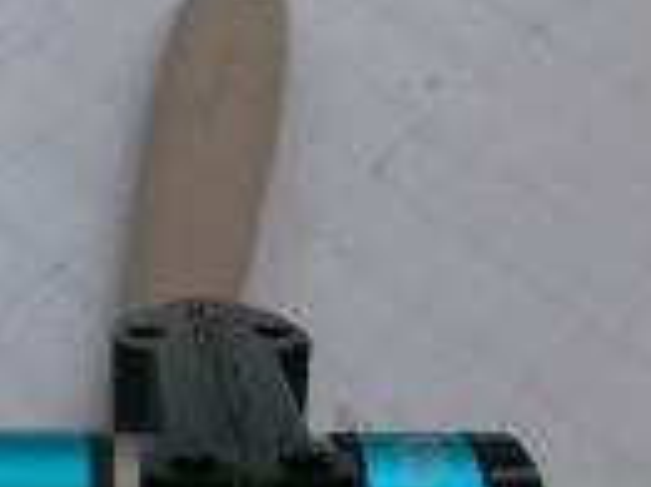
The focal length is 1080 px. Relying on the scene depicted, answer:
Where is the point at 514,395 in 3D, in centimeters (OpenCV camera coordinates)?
(3.0, 2.5, 18.7)

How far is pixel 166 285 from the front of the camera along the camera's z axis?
177 millimetres

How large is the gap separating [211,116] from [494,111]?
6.1 cm

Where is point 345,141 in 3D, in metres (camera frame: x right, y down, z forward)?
(0.003, -0.019, 0.215)

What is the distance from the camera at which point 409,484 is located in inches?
3.07

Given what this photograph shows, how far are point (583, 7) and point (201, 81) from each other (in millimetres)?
95

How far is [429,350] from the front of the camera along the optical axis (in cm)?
18.8

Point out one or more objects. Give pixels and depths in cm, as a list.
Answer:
- handle (201, 161): 19.3 cm

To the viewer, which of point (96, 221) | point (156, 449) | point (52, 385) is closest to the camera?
point (156, 449)

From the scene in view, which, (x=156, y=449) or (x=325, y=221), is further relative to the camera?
(x=325, y=221)

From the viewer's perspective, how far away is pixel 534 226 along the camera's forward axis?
0.692ft

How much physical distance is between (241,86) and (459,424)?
0.073 m

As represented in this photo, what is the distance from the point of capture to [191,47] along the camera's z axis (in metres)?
0.210

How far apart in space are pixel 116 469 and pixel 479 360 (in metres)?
0.120

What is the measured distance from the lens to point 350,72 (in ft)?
0.745

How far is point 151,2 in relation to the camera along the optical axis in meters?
0.229

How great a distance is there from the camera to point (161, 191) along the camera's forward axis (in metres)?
0.189

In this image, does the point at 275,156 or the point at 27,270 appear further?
the point at 275,156
